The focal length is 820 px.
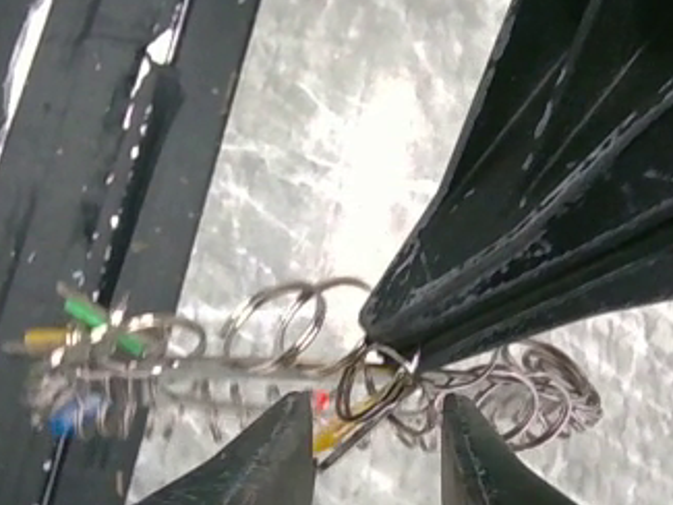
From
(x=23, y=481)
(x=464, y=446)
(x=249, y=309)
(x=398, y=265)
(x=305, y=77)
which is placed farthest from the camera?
(x=305, y=77)

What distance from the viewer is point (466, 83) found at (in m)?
0.48

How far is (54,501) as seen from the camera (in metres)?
0.38

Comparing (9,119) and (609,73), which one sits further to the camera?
(9,119)

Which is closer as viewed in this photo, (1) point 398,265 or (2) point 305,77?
(1) point 398,265

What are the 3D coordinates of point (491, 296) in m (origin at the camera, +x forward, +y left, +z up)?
(0.126, -0.024, -0.007)

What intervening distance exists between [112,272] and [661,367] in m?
0.31

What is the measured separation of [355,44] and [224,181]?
0.369 feet

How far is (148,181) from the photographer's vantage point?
430mm

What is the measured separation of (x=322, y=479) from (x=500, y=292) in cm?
30.3

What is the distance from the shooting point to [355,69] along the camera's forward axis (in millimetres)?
469

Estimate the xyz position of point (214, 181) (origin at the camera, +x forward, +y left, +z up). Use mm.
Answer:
(435, 63, 37)

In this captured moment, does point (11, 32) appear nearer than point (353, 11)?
Yes

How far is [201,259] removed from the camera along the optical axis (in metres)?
0.42

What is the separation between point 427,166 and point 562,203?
13.99 inches

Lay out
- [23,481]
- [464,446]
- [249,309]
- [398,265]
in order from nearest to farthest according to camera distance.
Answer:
[464,446]
[398,265]
[23,481]
[249,309]

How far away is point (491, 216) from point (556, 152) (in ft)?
0.05

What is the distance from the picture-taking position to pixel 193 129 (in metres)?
0.44

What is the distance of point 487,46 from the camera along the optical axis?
49.2 centimetres

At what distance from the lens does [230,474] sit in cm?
10.3

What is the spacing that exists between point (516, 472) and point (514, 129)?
64mm

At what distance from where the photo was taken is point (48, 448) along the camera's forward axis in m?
0.38

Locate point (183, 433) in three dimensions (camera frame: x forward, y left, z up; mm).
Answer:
(399, 74, -89)
